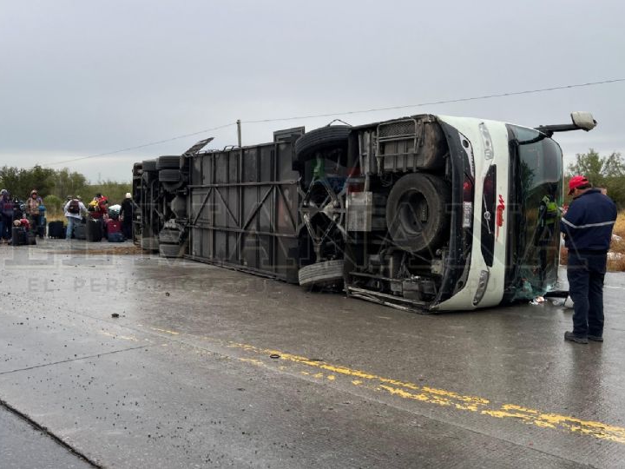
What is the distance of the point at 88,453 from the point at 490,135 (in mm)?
6324

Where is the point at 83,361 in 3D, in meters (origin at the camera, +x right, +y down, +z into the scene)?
(-2.15, 1.19, 5.40)

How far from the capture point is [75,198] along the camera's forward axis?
21904mm

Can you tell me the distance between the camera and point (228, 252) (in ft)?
41.5

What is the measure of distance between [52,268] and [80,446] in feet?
31.2

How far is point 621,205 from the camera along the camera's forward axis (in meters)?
36.4

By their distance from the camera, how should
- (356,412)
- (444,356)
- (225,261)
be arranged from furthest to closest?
1. (225,261)
2. (444,356)
3. (356,412)

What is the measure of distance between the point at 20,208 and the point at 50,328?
52.1 ft

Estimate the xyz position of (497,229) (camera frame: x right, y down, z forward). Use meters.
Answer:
(2.50, -0.06, 7.90)

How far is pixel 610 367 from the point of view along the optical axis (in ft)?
17.9

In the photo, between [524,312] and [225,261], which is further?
[225,261]

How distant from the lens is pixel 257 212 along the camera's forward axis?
37.8 ft

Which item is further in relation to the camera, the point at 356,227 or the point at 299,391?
the point at 356,227

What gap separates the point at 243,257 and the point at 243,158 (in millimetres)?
2060

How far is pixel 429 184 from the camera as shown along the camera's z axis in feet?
25.5

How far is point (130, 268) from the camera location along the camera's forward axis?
12546 millimetres

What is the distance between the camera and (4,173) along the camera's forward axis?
161 feet

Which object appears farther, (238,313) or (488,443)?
(238,313)

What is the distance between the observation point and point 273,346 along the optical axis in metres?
6.12

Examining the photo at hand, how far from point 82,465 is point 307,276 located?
640 centimetres

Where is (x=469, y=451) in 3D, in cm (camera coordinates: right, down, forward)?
(97, 134, 364)

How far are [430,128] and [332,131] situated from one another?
1.97m

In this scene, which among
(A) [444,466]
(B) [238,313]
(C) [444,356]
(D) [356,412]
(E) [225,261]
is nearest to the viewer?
(A) [444,466]
